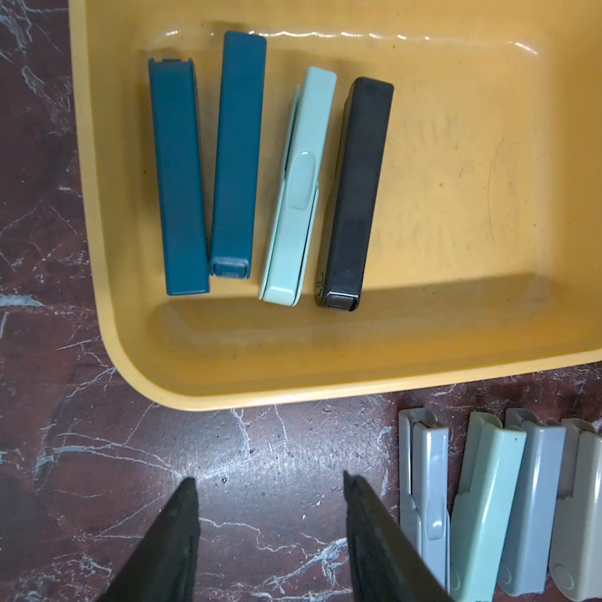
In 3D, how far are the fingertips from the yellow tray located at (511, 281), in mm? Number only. 286
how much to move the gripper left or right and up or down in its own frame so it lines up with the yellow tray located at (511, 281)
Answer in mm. 204 to the right, 28 down
